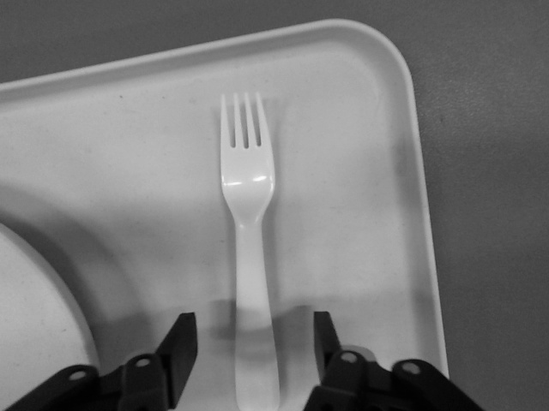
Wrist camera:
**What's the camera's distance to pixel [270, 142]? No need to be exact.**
6 inches

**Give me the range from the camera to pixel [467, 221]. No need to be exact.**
6 inches

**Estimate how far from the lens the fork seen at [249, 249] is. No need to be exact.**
6 inches

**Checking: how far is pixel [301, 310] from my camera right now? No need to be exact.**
6 inches

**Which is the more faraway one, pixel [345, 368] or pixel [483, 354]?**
pixel [483, 354]

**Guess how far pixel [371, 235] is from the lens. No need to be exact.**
6 inches

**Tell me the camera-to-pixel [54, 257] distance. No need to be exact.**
7 inches

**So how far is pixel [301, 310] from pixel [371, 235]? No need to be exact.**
2 inches

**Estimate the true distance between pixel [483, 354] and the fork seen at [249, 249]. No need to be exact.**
5 inches

